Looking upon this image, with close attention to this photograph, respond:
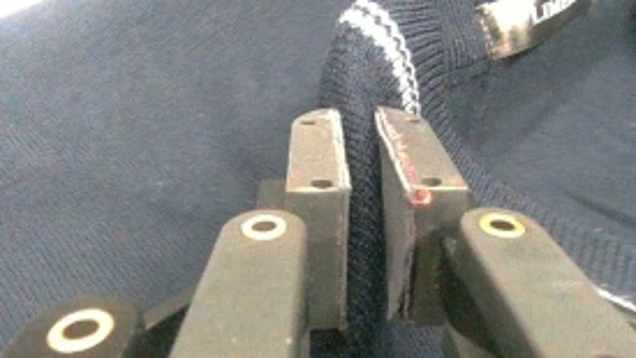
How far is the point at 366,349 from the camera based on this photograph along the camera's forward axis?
10.7 centimetres

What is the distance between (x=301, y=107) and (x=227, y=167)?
0.113 ft

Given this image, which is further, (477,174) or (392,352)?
(477,174)

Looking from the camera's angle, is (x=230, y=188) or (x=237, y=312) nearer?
(x=237, y=312)

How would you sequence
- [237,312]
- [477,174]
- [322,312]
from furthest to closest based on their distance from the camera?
[477,174], [322,312], [237,312]

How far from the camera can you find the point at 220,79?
17.7 centimetres

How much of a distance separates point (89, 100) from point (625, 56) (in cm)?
20.2

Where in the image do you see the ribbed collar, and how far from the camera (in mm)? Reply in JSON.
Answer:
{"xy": [364, 81], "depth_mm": 131}

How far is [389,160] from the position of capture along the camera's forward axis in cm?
10.0

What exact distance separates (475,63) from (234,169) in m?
0.086

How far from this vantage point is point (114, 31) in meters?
0.180

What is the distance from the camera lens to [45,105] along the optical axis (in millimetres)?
170

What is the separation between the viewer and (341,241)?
0.290 ft

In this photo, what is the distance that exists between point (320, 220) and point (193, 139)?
0.293 ft

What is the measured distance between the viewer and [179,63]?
17.8 cm

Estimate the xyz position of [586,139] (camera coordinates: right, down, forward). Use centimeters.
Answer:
(9.6, -1.4, 17.7)

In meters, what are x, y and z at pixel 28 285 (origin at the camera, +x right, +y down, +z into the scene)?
(-0.079, 0.029, 0.138)

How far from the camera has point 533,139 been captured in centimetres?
17.6

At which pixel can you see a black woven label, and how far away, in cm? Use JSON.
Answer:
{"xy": [537, 12], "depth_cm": 17.5}
